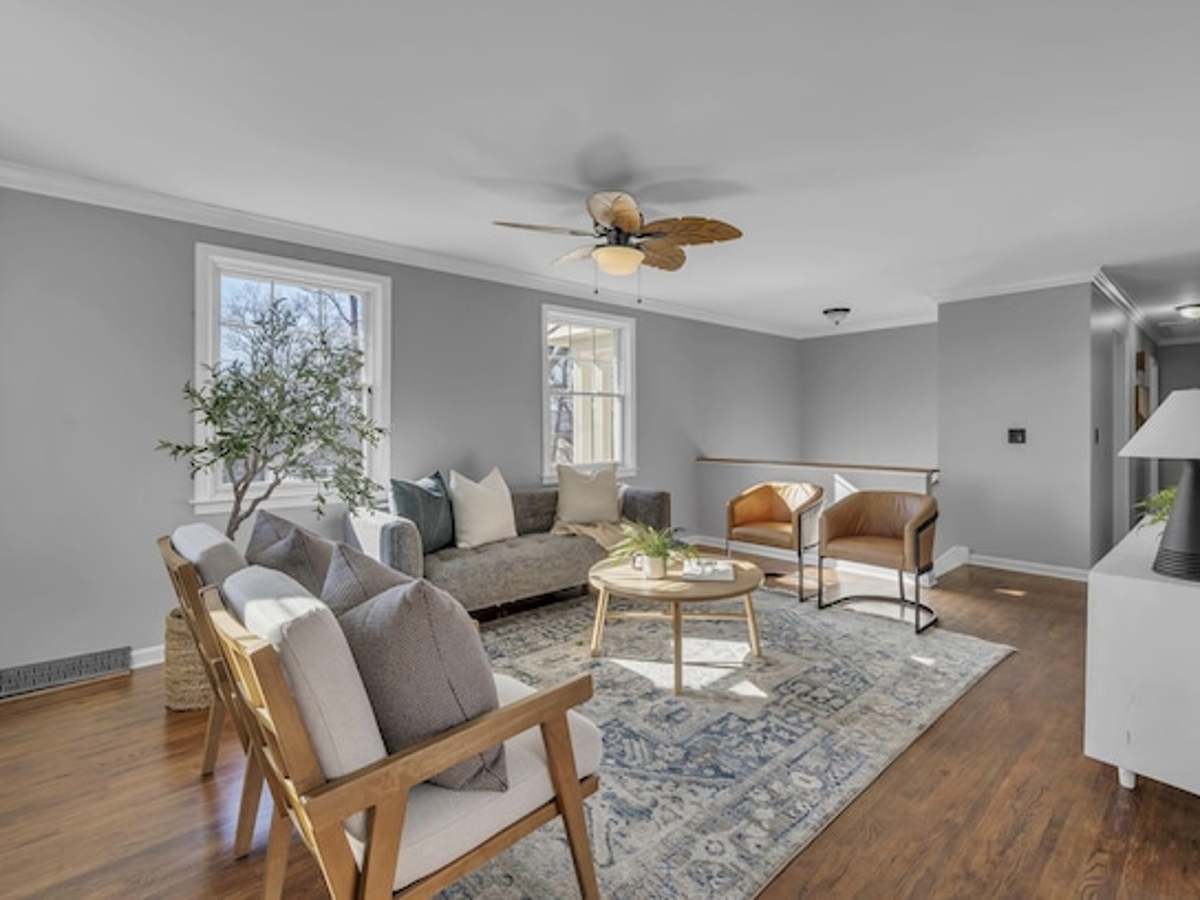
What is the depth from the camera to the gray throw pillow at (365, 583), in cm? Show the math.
Edges: (336, 544), (410, 583)
True size across the line of sight ≈ 19.9 cm
Size in the image = √((410 - 336)² + (583 - 544)²) = 84 px
Focal length ≈ 640 px
Depth = focal length · true size / size in the image = 640 · 19.9 / 84 = 151.6 cm
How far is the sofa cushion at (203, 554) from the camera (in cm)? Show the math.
Edges: (181, 525), (226, 578)
True size across the line of sight ≈ 20.5 cm
Size in the image = √((226 - 181)² + (578 - 525)²) = 70 px
Depth = focal length · true size / size in the image = 640 · 20.5 / 70 = 187.4 cm
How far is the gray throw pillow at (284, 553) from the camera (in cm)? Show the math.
Edges: (250, 532), (328, 570)
True size across the line of sight ≈ 25.5 cm
Size in the image = √((328 - 250)² + (570 - 532)²) = 87 px
Depth = focal length · true size / size in the image = 640 · 25.5 / 87 = 187.6 cm
